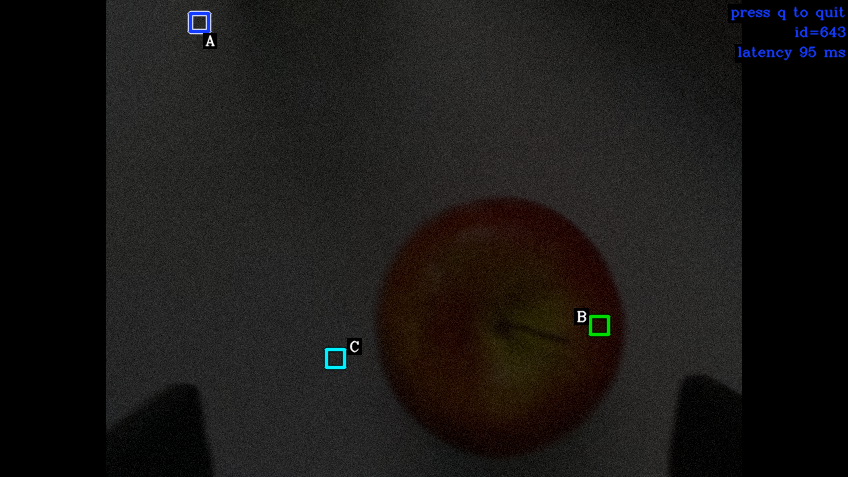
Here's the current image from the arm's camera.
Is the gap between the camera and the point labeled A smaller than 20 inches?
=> Yep
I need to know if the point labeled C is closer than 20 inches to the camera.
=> Yep
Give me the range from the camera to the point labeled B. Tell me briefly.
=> Estimated at 6.7 inches.
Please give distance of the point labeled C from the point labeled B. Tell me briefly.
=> It comes to 4.5 inches.
